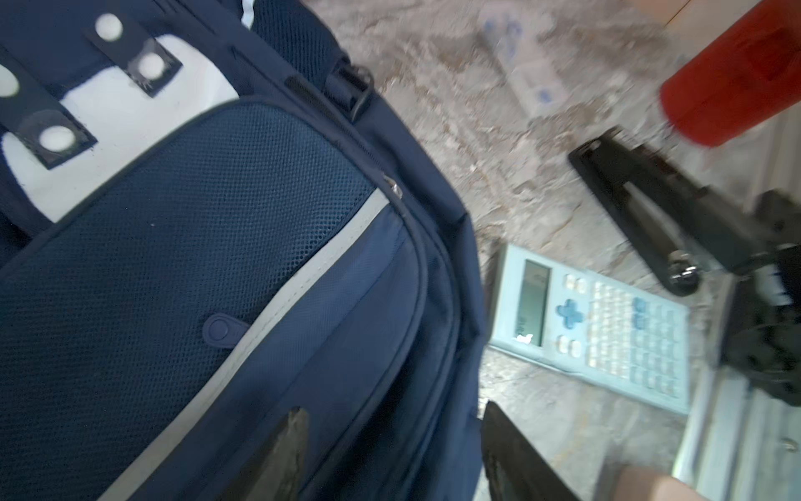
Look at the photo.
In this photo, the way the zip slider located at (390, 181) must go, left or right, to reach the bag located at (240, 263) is left.
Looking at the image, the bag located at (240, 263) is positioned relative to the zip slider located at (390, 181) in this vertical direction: down.
